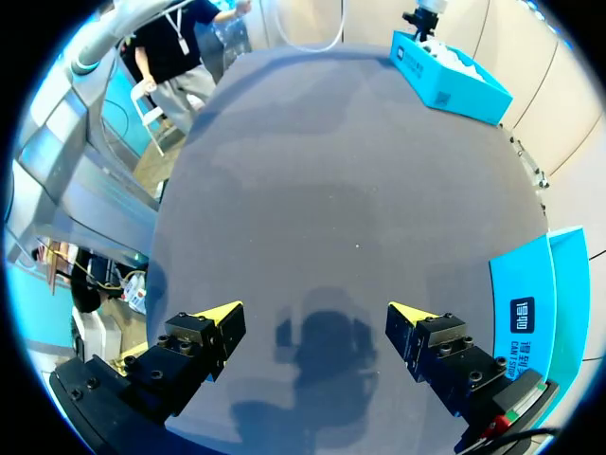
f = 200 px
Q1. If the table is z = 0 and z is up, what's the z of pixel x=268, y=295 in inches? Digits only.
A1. 0.0

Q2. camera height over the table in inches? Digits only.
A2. 10.9

